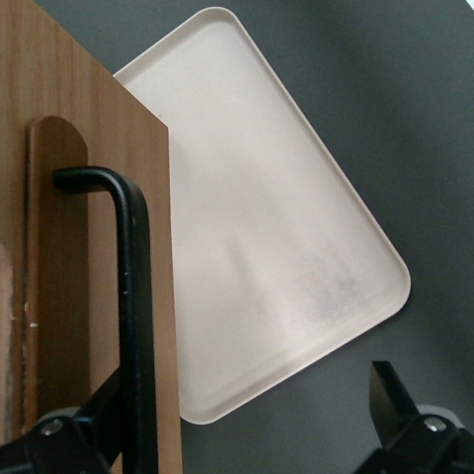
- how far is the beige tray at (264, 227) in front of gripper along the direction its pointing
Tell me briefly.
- 24.4 centimeters more.
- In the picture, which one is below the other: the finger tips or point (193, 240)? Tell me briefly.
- In the picture, the finger tips are below point (193, 240).
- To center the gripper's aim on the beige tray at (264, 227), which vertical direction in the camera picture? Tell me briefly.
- Shift up, then it points at the beige tray at (264, 227).
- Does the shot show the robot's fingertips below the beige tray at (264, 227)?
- Yes.
